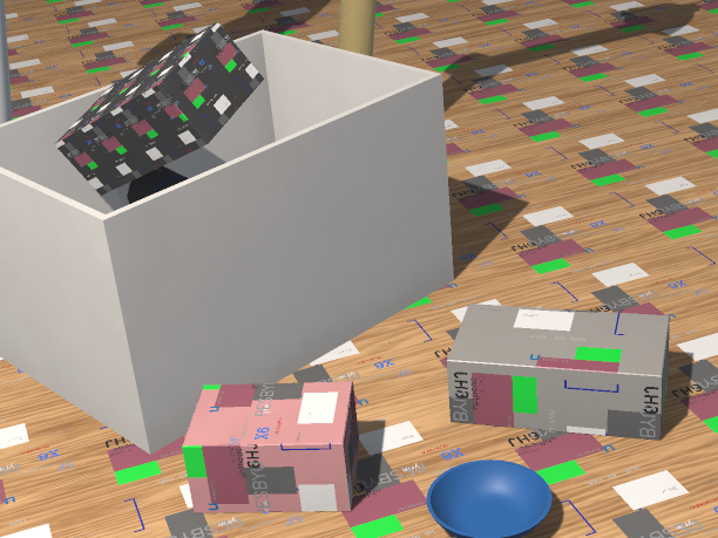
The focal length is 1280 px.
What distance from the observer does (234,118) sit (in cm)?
136.3

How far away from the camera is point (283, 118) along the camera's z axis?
138.7cm

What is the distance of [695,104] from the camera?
1.653 m

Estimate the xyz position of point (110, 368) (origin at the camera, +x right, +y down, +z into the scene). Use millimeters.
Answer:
(-207, 83, 1063)

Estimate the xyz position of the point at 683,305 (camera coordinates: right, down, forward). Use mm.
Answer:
(307, 34, 1213)

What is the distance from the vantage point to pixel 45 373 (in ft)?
3.844

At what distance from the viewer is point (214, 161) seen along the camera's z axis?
1.360m

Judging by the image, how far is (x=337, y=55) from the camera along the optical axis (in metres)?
1.280

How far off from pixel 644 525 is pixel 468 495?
0.434 ft

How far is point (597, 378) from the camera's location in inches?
40.02

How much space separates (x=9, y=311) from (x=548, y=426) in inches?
19.77

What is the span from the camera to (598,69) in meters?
1.800

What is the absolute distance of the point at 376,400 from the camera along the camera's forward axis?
3.661 feet

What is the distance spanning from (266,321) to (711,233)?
50.3 cm

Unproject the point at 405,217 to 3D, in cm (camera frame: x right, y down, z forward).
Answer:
(4.4, -4.9, 121.5)

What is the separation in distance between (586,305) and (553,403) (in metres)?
0.212
